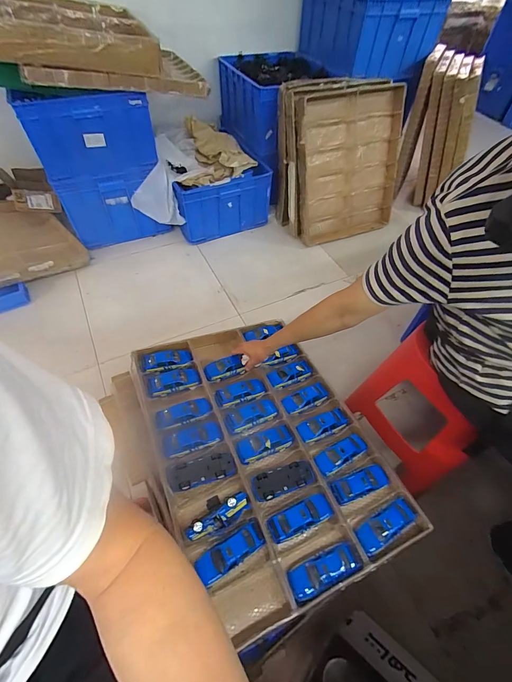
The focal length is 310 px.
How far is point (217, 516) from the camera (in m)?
0.585
